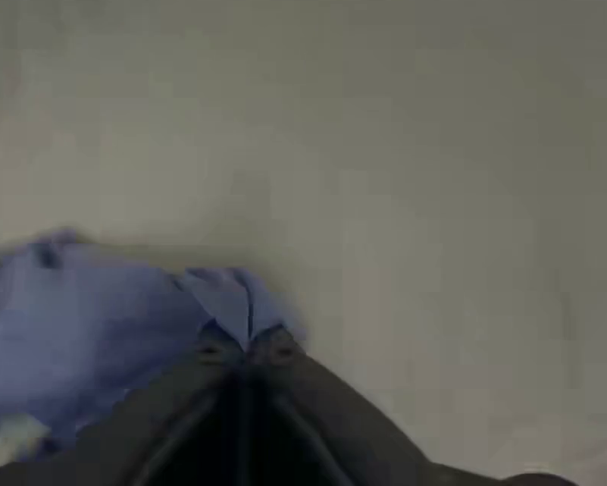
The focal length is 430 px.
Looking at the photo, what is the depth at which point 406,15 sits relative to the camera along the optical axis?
551 millimetres

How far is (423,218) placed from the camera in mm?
364

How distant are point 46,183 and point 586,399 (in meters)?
0.499

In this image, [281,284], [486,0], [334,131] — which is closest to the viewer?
[281,284]

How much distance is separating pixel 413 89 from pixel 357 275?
0.800 feet

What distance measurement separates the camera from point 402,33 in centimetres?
52.1

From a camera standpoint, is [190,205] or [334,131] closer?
[190,205]

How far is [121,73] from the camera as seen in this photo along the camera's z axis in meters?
0.440

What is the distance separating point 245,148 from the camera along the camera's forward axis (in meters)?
0.391

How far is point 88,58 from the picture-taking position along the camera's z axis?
45.4cm

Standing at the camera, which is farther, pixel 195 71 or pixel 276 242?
pixel 195 71

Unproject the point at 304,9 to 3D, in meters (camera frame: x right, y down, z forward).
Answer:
(0.007, -0.325, 0.542)

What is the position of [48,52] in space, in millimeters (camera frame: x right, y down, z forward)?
(-338, -241, 459)

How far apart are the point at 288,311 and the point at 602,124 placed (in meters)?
0.447

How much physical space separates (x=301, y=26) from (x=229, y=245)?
1.107ft

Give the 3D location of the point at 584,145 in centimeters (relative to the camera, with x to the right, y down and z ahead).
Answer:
(32.7, -9.2, 42.4)

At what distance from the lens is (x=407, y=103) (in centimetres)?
43.9

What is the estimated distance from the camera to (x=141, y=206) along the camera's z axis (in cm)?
34.8

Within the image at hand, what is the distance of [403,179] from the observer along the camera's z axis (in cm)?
38.4

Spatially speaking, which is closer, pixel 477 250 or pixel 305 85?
pixel 477 250

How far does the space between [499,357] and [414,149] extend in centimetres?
20.8

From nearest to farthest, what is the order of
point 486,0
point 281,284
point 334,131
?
point 281,284 → point 334,131 → point 486,0

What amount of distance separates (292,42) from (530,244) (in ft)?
1.174
